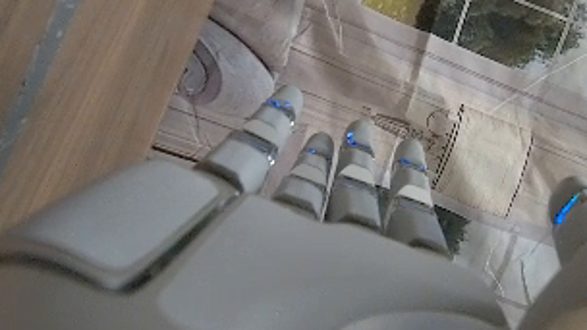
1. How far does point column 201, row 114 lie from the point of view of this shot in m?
Point column 201, row 114 sits about 0.520 metres away.
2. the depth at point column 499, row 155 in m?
Somewhere near 0.513 metres.
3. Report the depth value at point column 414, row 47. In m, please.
The depth is 0.498 metres.
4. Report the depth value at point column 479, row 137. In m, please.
It's 0.509 metres away.
